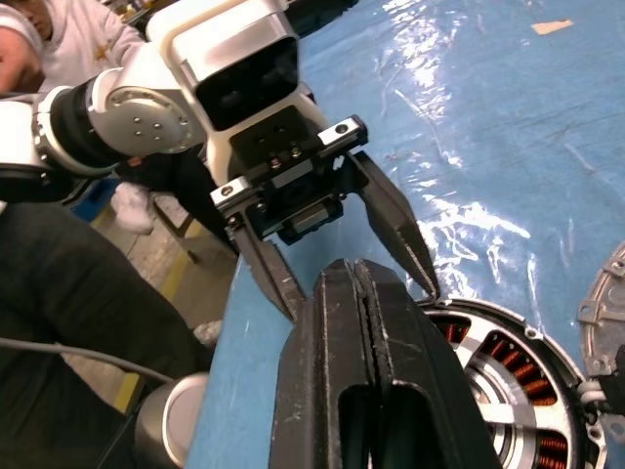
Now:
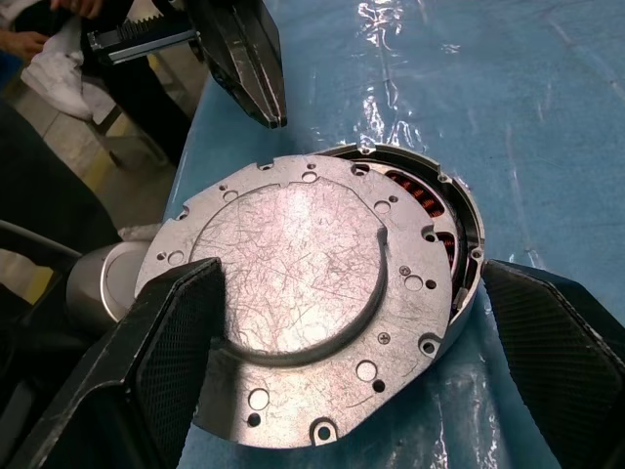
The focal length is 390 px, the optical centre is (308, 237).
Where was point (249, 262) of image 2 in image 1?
out of view
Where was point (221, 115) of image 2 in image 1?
hidden
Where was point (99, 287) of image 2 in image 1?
[161, 430]
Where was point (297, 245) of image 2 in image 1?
out of view
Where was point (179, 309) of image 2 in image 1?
on the gripper
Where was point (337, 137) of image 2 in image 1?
hidden
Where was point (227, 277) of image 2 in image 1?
out of view
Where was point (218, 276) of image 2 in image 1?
out of view
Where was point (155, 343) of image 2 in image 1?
on the gripper
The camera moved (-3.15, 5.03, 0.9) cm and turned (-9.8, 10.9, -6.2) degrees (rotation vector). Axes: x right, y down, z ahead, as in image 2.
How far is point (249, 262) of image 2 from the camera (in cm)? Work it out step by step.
Same point in image 1: out of view, so can't triangulate
Depth ≈ 10.6 cm
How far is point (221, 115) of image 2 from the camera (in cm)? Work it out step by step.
Same point in image 1: hidden, so can't triangulate
Depth ≈ 26.1 cm
